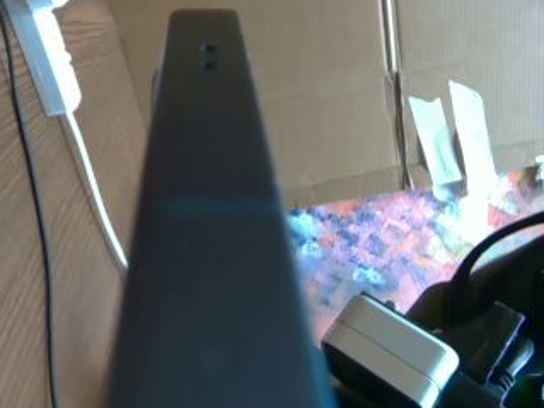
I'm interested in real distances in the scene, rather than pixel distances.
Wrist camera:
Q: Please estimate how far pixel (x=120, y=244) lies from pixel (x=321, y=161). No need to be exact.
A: 0.44 meters
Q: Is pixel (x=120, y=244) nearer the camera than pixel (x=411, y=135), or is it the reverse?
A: Pixel (x=120, y=244)
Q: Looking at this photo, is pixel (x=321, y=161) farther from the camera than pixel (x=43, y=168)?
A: Yes
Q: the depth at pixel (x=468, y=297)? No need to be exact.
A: 0.29 meters
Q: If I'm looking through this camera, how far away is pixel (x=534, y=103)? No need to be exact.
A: 1.00 meters
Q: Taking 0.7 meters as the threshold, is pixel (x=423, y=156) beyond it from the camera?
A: Yes
